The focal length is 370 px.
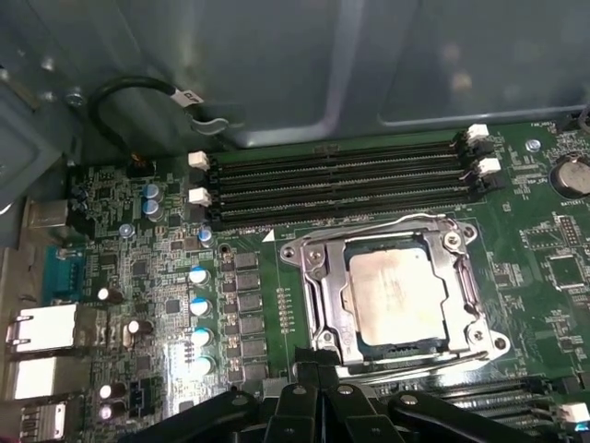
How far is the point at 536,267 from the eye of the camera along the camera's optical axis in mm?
187

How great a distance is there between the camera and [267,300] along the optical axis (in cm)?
18.0

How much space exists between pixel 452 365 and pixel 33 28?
0.699 feet

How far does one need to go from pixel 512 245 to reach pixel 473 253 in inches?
0.85

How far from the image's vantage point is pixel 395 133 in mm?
210

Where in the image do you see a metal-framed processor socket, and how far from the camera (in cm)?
(396, 291), 17.4 cm

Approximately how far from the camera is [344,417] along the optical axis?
0.099 meters

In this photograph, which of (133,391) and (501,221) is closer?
(133,391)

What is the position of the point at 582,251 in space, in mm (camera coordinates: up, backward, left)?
(-13, -190, -152)

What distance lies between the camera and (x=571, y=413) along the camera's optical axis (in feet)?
0.487

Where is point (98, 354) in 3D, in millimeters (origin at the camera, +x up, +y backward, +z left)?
(-60, -170, 92)

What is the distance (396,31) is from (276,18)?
0.049 m

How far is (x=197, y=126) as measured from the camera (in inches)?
7.33

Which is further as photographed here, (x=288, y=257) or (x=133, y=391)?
(x=288, y=257)

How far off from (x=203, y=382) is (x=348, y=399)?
3.27 inches

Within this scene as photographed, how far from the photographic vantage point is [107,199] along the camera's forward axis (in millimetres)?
197

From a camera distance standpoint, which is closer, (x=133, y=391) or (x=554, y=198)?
(x=133, y=391)

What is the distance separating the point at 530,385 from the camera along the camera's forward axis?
164 millimetres
